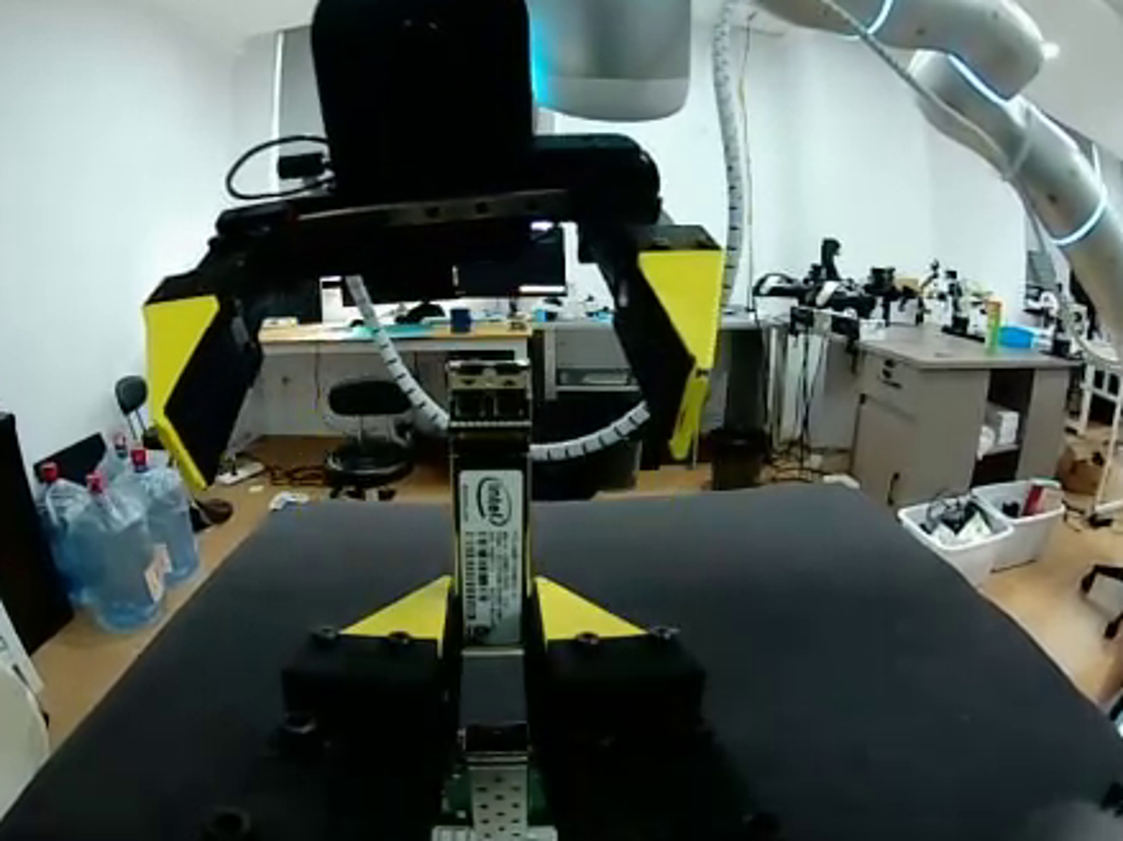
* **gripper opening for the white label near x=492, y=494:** 15mm
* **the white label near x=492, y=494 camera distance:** 117mm
